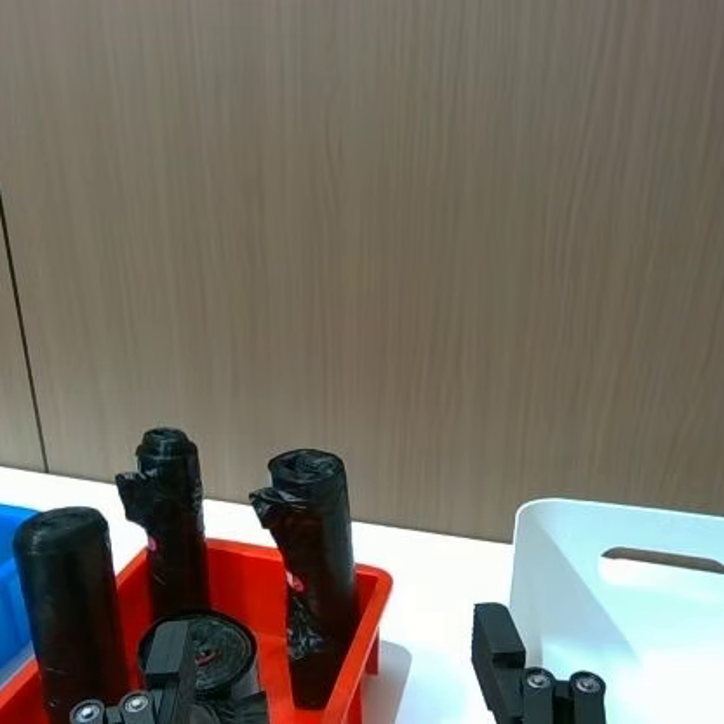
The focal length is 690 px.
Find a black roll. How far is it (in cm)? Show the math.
Position in the image: (63, 549)
Edges: (36, 655), (122, 643)
Span in the image = √((122 - 36)² + (655 - 643)²) = 87 px
Real span ≈ 4.2 cm
Depth = focal length · real span / span in the image = 690 · 4.2 / 87 = 33.3 cm
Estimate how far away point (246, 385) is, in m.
0.657
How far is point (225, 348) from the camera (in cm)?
64.9
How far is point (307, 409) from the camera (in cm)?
64.7
